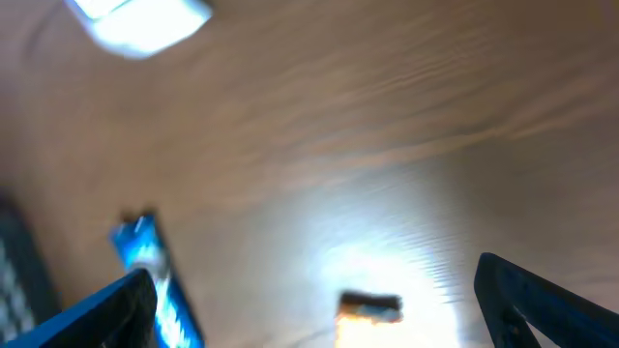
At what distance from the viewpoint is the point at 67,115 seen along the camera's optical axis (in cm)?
39.3

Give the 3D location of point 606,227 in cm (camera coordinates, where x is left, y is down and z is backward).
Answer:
(-29.3, 5.4, -30.3)

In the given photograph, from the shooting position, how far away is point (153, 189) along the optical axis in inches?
15.57

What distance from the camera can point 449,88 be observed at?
303mm

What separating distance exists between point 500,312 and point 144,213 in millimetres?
418

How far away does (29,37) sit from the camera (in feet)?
1.24

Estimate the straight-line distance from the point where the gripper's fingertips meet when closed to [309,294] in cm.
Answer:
31.5

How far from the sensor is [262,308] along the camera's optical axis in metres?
0.41

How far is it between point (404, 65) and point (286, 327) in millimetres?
345

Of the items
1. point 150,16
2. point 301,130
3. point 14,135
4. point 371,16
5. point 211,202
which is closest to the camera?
point 150,16

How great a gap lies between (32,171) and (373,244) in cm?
46.4

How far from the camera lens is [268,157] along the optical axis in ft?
1.16

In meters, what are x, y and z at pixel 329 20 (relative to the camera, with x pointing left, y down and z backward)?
(-0.022, -0.150, -0.309)

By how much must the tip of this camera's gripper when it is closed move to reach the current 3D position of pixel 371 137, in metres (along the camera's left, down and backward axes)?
(-0.068, -0.071, -0.233)

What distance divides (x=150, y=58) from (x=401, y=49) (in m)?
0.28

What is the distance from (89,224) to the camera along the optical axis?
429 millimetres

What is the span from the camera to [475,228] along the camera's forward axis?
0.33 meters

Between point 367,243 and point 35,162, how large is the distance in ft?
1.48

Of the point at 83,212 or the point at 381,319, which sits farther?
the point at 83,212

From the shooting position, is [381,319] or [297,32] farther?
[381,319]

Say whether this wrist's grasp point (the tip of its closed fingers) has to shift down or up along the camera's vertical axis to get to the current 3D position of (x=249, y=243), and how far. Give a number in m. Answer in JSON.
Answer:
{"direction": "down", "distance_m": 0.052}

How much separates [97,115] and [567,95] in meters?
0.51

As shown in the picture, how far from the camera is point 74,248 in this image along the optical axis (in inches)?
17.51

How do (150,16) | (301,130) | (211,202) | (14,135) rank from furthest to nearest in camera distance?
(14,135) > (211,202) > (301,130) > (150,16)

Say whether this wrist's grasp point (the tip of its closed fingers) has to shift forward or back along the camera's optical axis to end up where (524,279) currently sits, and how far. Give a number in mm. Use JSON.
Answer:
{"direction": "back", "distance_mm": 20}

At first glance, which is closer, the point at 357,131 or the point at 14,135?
the point at 357,131

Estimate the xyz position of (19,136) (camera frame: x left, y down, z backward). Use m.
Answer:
(0.383, -0.048, -0.415)
